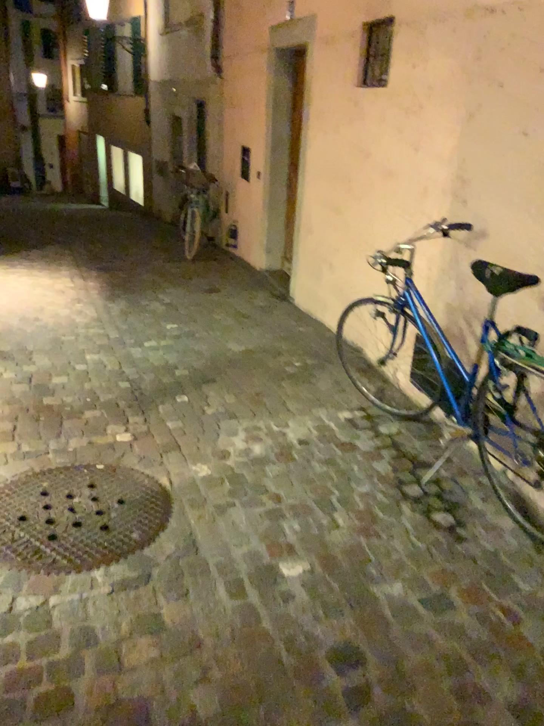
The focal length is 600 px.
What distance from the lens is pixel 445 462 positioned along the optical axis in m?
2.69

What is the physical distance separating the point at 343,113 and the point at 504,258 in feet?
7.33

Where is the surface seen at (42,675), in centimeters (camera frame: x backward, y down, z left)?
(-151, 80, 57)

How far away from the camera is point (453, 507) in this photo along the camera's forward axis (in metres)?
2.35

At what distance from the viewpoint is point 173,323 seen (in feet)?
15.0

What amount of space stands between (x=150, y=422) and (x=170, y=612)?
135 cm

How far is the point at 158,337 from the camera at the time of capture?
4.26 meters

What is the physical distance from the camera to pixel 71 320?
14.8 feet

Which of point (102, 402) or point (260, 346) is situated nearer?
point (102, 402)

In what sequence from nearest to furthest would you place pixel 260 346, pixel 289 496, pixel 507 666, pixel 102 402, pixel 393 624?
1. pixel 507 666
2. pixel 393 624
3. pixel 289 496
4. pixel 102 402
5. pixel 260 346

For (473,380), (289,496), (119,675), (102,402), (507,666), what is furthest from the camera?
(102,402)

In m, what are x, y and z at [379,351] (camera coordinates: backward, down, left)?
(-3.43, -0.02, -0.62)

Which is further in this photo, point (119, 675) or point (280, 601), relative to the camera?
point (280, 601)

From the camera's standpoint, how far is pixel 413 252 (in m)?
2.86

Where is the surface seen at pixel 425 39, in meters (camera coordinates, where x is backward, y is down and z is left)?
(-3.01, -1.57, -0.77)

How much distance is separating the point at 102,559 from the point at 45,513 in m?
0.37

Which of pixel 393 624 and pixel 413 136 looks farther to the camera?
pixel 413 136

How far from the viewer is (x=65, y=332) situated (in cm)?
426

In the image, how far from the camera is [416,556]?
6.78 ft

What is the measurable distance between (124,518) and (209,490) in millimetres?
362

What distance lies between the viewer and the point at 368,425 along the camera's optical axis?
305cm

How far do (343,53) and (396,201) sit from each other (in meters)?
1.36

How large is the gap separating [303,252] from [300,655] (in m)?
3.69
